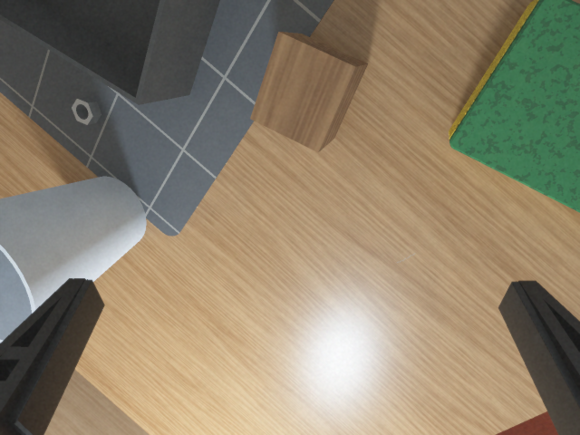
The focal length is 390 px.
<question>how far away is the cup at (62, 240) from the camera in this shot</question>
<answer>22.9 cm.</answer>
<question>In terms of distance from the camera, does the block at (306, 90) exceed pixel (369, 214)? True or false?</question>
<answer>False.</answer>
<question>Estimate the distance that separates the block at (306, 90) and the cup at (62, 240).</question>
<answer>16.4 cm.</answer>
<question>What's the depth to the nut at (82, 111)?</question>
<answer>28.1 cm.</answer>
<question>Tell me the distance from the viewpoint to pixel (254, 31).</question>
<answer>22.4 cm.</answer>
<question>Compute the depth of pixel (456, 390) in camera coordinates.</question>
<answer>27.1 cm.</answer>
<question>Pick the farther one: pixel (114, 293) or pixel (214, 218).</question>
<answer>Pixel (114, 293).</answer>
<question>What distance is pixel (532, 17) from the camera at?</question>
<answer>15.7 cm.</answer>
